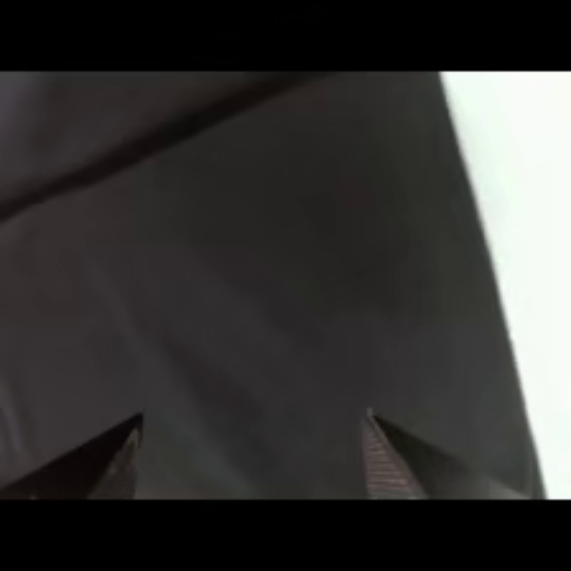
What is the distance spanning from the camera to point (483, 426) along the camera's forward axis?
0.718 feet

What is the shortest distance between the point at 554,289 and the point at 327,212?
0.084 m

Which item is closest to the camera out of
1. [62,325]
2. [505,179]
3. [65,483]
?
[65,483]

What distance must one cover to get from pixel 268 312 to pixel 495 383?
96 mm

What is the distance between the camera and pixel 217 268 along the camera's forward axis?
0.868 feet

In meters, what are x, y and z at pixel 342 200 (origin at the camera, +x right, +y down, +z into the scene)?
(0.036, -0.045, 0.223)

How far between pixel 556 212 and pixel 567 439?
0.259ft

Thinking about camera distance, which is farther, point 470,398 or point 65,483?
point 470,398

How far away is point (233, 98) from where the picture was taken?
236 mm

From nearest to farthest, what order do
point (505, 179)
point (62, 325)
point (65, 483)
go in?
point (65, 483) < point (505, 179) < point (62, 325)

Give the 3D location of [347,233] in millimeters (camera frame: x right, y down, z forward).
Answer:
(39, -33, 226)

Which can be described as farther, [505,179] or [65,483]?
[505,179]

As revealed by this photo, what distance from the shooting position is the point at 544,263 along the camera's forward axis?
7.51 inches

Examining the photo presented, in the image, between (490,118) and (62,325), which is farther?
(62,325)

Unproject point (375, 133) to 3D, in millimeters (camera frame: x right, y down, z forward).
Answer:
(46, -65, 208)

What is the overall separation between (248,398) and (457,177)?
134mm

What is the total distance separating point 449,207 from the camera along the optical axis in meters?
0.202

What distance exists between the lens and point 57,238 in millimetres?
295

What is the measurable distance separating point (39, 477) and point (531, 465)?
170 millimetres

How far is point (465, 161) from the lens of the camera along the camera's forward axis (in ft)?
0.638

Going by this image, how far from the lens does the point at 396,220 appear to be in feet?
0.702

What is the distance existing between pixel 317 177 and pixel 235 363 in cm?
9.5

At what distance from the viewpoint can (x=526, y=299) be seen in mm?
197
